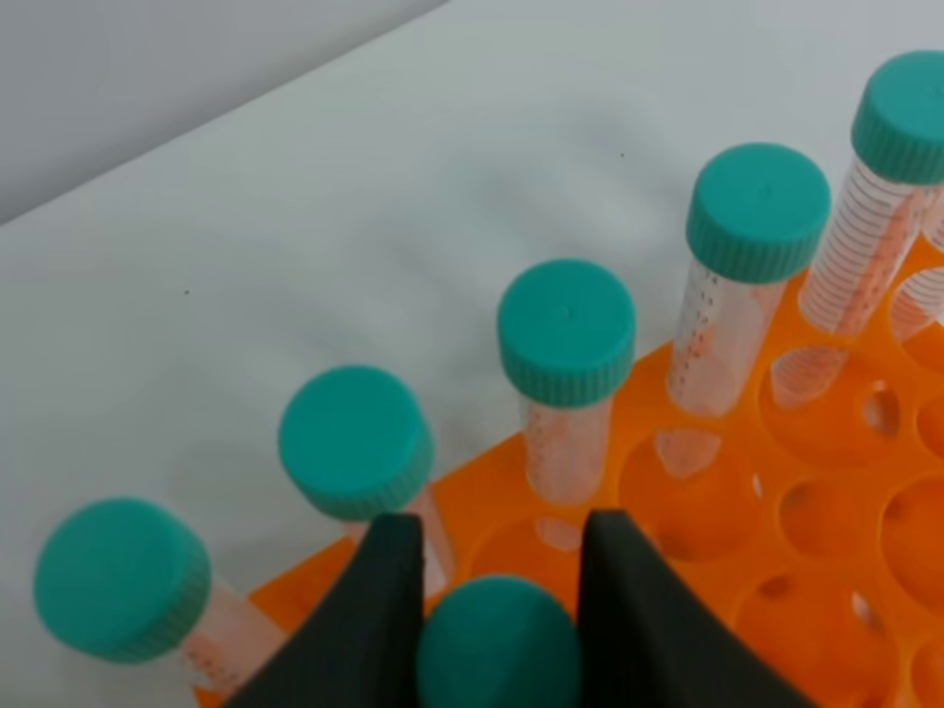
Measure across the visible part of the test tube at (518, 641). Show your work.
Actual size ~ 1.9 cm
Edges: (421, 641), (577, 641)
Size in the image = 577 - 421 = 156 px
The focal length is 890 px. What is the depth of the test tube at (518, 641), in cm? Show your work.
Distance from the camera = focal length * actual size / size in the image = 890 * 1.9 / 156 = 10.8 cm
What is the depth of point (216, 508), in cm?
26.3
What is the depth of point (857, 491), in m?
0.193
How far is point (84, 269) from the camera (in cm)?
30.9
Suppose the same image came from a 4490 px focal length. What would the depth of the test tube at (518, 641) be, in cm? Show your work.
Distance from the camera = focal length * actual size / size in the image = 4490 * 1.9 / 156 = 54.7 cm
